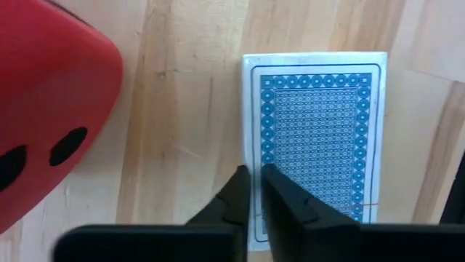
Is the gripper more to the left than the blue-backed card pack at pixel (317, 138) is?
Yes.
